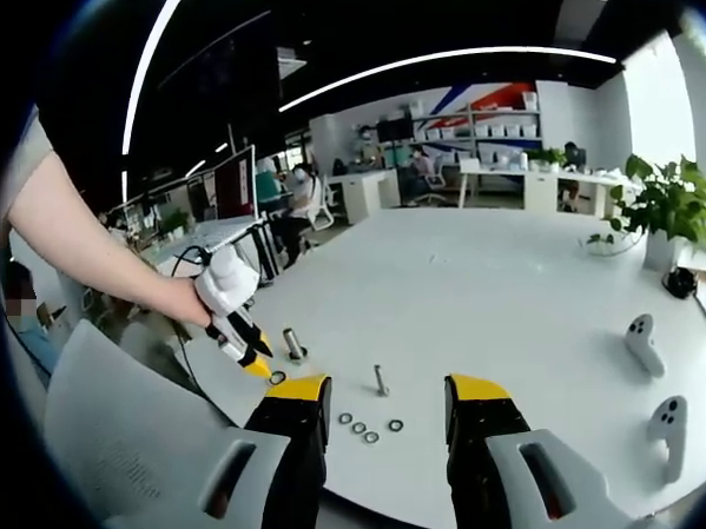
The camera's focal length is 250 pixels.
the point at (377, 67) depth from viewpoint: 12 ft
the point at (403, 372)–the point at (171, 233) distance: 11 ft
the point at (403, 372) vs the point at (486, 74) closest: the point at (403, 372)
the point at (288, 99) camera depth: 15 ft
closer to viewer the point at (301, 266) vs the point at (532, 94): the point at (301, 266)
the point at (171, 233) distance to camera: 8 ft
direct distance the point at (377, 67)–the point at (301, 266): 15 ft
